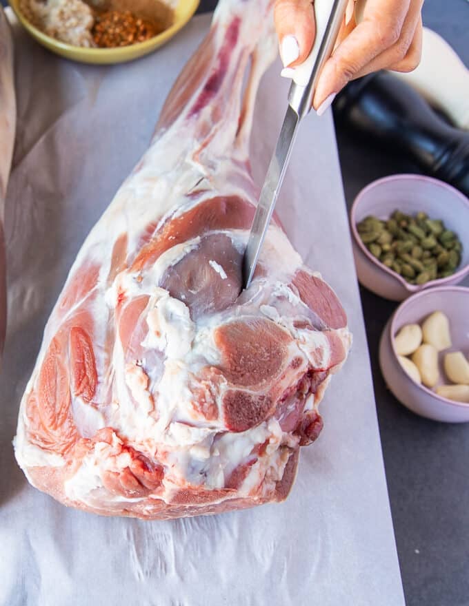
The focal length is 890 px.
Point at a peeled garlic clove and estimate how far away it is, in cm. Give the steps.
Position in the image: (427, 363)
Opposite edges: (423, 343), (432, 386)
Span in pixels = √((432 − 423)² + (386 − 343)²) = 44 px
Actual span ≈ 2.9 cm
Distance from the camera = focal length × actual span ÷ span in pixels = 890 × 2.9 ÷ 44 = 58.7 cm
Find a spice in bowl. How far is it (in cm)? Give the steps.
Position in the image: (412, 246)
Opposite edges: (356, 226), (460, 261)
Span in pixels = √((460 − 356)² + (261 − 226)²) = 110 px
Actual span ≈ 7.8 cm
Distance from the camera = focal length × actual span ÷ span in pixels = 890 × 7.8 ÷ 110 = 63.1 cm
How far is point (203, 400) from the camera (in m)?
0.426
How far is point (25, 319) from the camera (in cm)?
54.1
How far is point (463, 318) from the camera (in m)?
0.615
